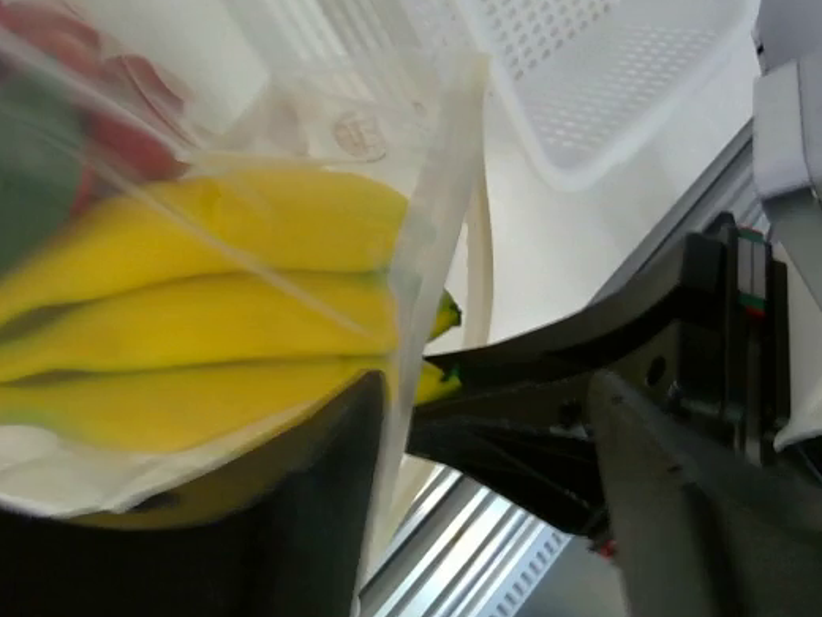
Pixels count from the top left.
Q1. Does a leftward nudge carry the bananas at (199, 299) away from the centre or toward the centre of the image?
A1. Away from the centre.

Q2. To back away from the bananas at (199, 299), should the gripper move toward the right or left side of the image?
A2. Right.

